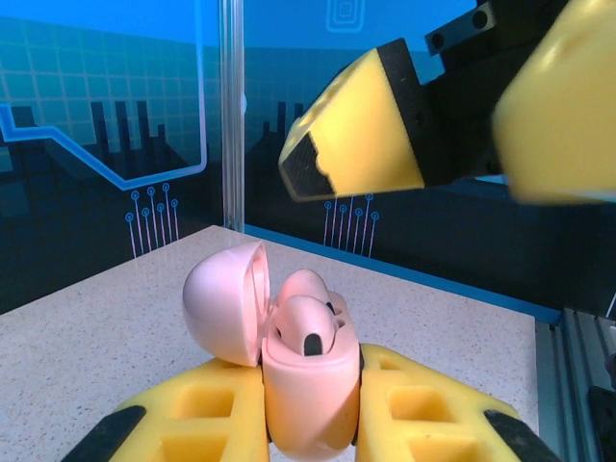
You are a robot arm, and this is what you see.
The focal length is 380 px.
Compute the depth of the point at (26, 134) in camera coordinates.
21.0 inches.
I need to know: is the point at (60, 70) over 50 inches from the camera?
Nope.
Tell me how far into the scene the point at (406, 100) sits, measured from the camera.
5.7 inches.
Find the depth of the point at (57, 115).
22.2 inches.
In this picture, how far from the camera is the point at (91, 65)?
23.3 inches.
